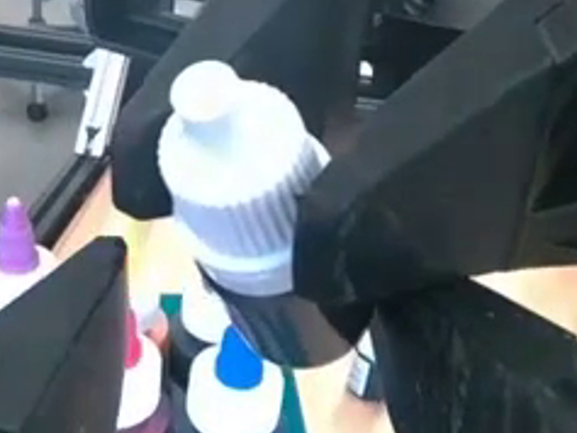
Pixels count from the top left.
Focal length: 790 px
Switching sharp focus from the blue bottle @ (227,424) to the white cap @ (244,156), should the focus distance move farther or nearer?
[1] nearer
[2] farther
[1] nearer

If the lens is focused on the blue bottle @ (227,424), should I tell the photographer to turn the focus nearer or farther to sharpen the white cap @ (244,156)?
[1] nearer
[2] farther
[1] nearer

